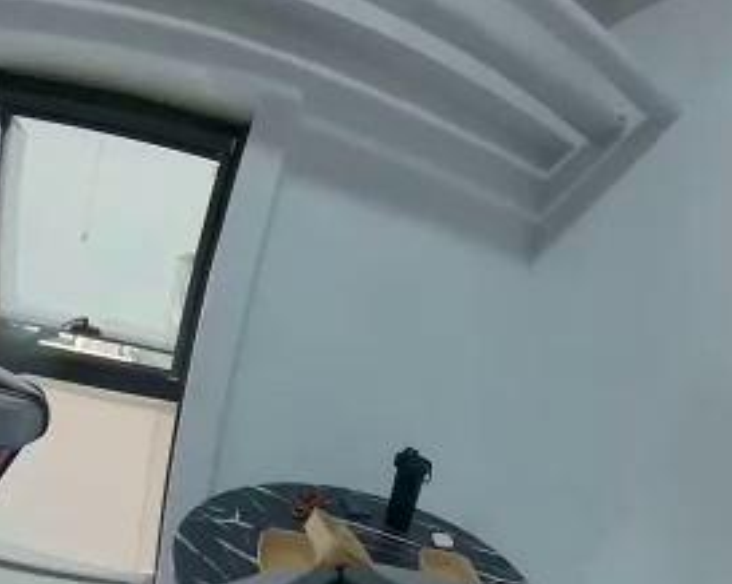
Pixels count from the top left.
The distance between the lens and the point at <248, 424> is 41.4 in.
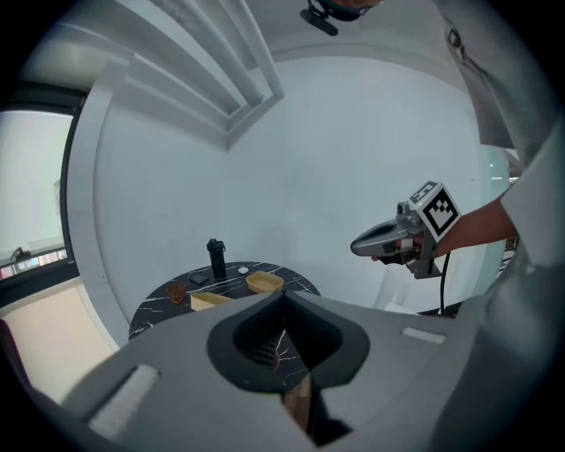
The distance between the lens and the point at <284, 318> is 3.8 in.
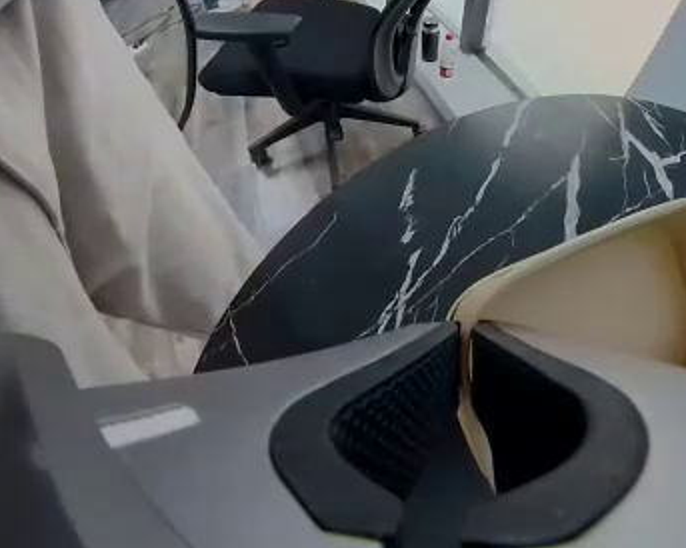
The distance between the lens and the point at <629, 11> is 12.7 in.
